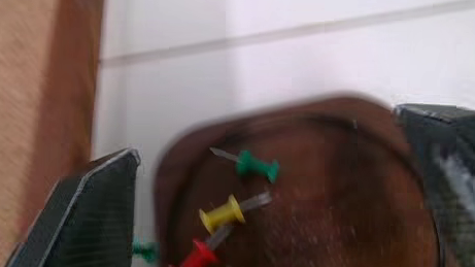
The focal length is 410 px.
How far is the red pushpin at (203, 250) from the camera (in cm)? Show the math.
True size ≈ 1.0 cm
Edges: (193, 241), (215, 262)
Size in pixels = √((215 - 193)² + (262 - 241)²) = 30 px
Depth = focal length · true size / size in pixels = 410 · 1.0 / 30 = 13.7 cm
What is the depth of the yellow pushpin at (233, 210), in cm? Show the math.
True size ≈ 2.6 cm
Edges: (204, 225), (268, 193)
Size in pixels = √((268 - 204)² + (225 - 193)²) = 72 px
Depth = focal length · true size / size in pixels = 410 · 2.6 / 72 = 14.8 cm
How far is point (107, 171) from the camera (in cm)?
8.6
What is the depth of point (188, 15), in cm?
19.7
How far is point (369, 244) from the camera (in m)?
0.14
